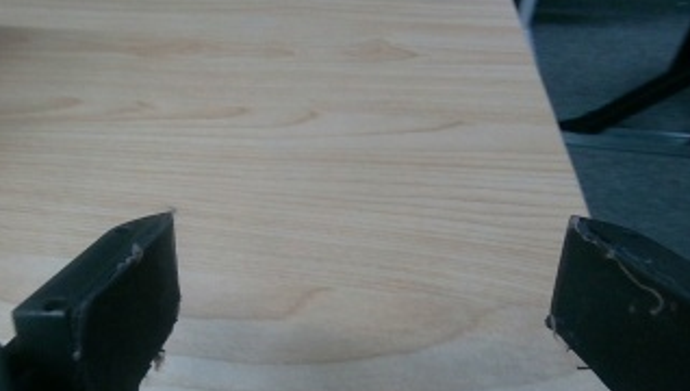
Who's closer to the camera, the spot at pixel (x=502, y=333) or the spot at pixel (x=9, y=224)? the spot at pixel (x=502, y=333)
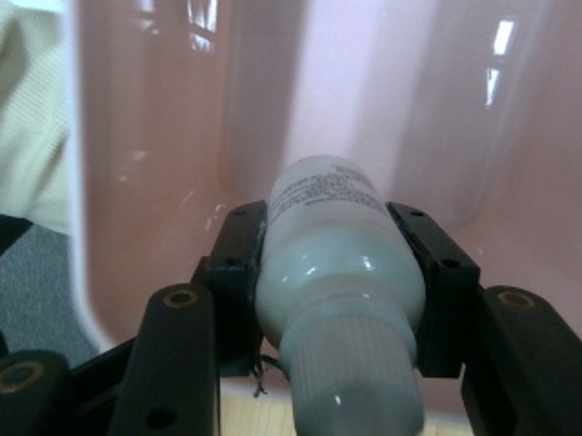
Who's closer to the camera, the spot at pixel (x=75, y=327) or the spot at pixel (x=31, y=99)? the spot at pixel (x=31, y=99)
